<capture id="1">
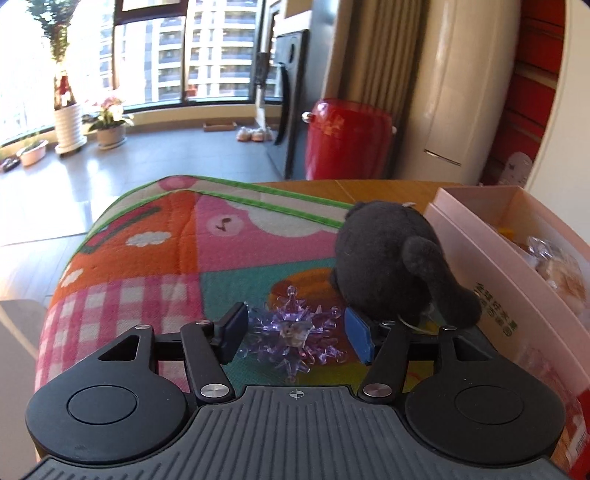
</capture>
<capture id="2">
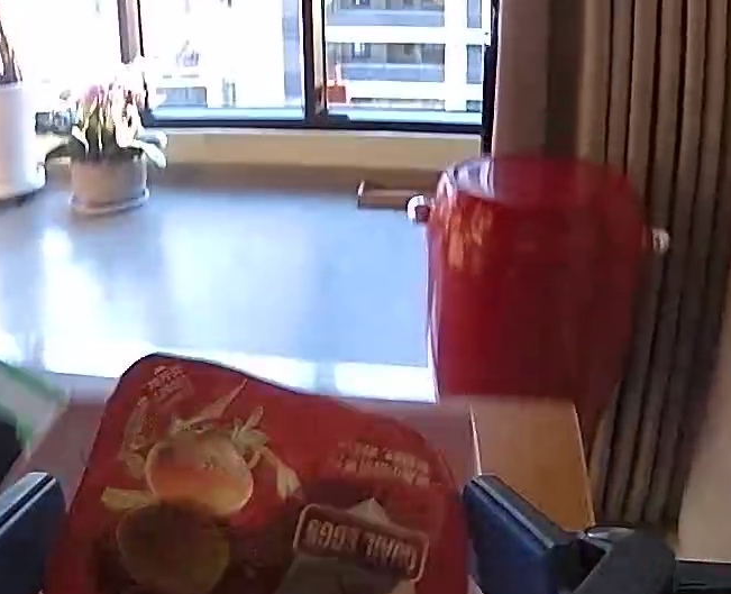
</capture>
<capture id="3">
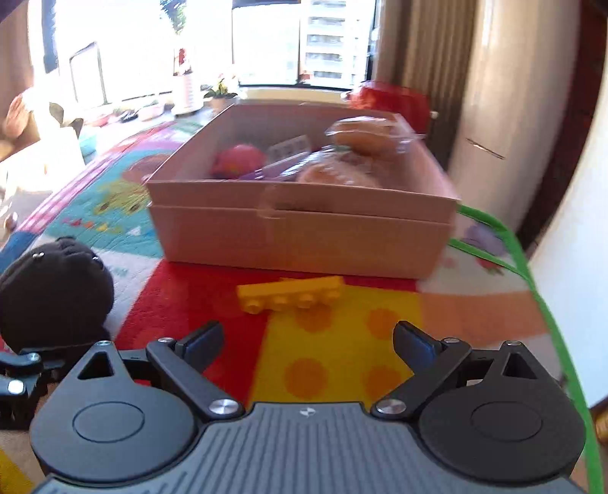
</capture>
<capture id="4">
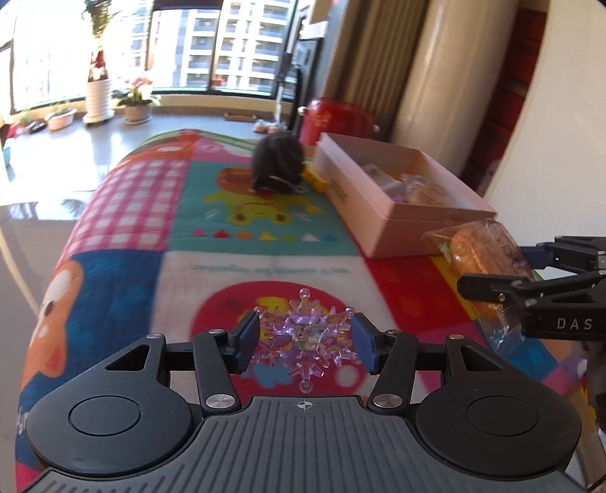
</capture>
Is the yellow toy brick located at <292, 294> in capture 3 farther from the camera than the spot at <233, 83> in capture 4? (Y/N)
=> N
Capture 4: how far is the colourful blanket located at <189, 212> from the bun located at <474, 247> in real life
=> 264 mm
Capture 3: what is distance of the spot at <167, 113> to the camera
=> 2346 mm
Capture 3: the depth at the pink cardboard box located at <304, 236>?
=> 167 mm
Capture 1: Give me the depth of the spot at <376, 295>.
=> 145 mm
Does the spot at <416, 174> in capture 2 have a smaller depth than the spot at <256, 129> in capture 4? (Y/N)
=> N
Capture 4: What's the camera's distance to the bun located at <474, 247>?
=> 173 mm
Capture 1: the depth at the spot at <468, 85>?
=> 622 mm
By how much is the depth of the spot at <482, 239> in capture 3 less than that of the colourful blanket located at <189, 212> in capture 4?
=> 51 mm
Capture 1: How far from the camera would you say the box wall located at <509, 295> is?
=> 148 mm
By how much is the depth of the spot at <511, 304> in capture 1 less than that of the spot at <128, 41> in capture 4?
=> 1559 mm
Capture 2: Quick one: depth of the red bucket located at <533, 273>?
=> 857 mm
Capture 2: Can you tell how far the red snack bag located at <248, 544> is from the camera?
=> 120 mm
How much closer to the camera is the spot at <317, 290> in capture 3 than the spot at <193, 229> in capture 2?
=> 2232 mm
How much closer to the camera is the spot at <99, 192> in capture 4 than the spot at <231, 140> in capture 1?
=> 1632 mm
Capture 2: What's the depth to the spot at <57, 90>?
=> 2628 mm
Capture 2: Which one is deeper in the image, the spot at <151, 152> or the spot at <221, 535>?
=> the spot at <151, 152>
